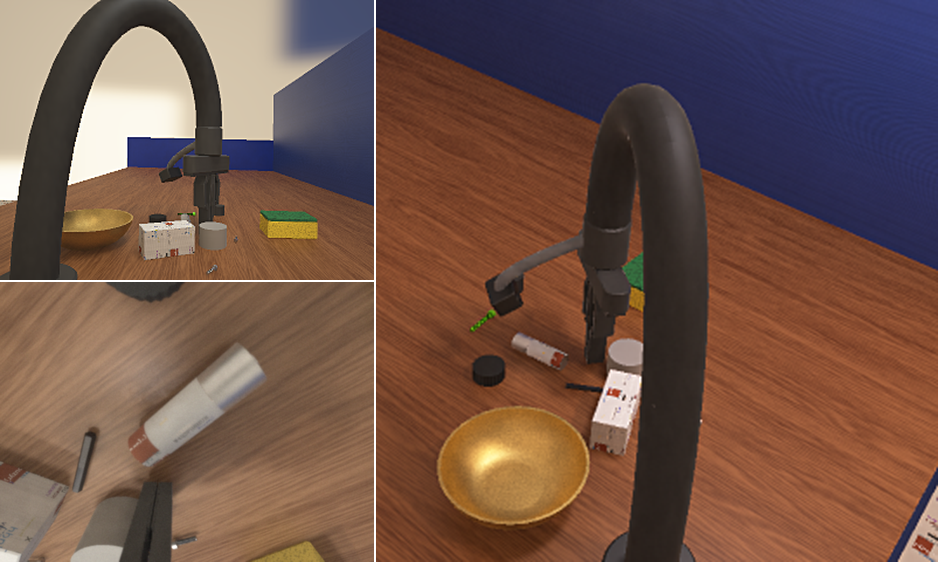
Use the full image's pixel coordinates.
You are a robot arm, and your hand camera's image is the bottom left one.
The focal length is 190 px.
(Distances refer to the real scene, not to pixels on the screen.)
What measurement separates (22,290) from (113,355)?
0.042 meters

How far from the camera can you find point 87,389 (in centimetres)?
9.8

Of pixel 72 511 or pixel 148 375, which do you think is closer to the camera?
pixel 148 375

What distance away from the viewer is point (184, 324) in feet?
0.276

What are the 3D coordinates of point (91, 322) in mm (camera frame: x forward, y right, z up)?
(84, -42, 44)

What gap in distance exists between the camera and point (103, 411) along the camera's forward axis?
10.4 centimetres

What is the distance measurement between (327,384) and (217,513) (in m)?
0.111

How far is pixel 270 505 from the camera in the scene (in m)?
0.139

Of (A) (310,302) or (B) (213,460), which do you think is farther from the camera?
(B) (213,460)

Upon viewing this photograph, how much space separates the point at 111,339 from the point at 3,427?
0.278 feet

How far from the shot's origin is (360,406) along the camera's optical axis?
4.04 inches

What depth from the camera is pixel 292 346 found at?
3.48 inches

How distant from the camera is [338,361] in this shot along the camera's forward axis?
0.301 feet

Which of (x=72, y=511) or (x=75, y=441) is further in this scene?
(x=72, y=511)

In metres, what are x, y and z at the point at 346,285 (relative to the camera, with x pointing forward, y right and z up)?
(0.078, 0.066, 0.056)

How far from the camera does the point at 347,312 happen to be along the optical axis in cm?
8.2
